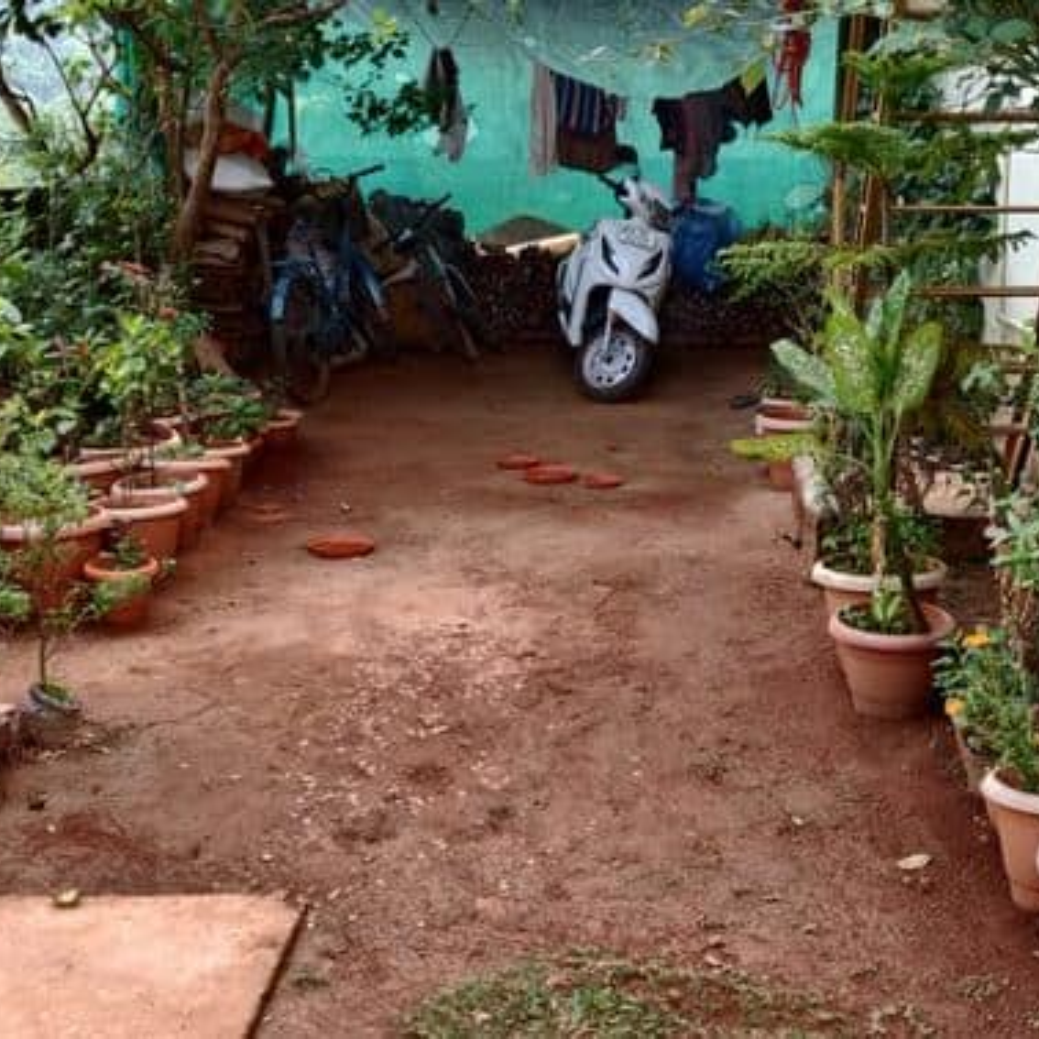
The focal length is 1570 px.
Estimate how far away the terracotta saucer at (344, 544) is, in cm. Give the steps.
Edges: (303, 546), (376, 546)
Physical size ≈ 25.6 cm
Size in pixels = 376 - 303 = 73 px
Distance from the camera = focal length × physical size / size in pixels = 1570 × 25.6 / 73 = 550.6 cm
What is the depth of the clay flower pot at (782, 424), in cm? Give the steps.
Edges: (792, 399), (772, 487)
Physical size ≈ 39.5 cm
Size in pixels = √((792 - 772)² + (487 - 399)²) = 90 px
Distance from the camera = focal length × physical size / size in pixels = 1570 × 39.5 / 90 = 689.1 cm
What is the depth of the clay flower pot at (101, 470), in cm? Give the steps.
Edges: (69, 464), (133, 464)
Physical size ≈ 20.8 cm
Size in pixels = 133 - 69 = 64 px
Distance from the camera = focal length × physical size / size in pixels = 1570 × 20.8 / 64 = 510.2 cm
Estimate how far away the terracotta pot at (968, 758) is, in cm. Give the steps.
Edges: (954, 728), (976, 794)
Physical size ≈ 14.4 cm
Size in pixels = √((976 - 954)² + (794 - 728)²) = 70 px
Distance from the camera = focal length × physical size / size in pixels = 1570 × 14.4 / 70 = 323.0 cm
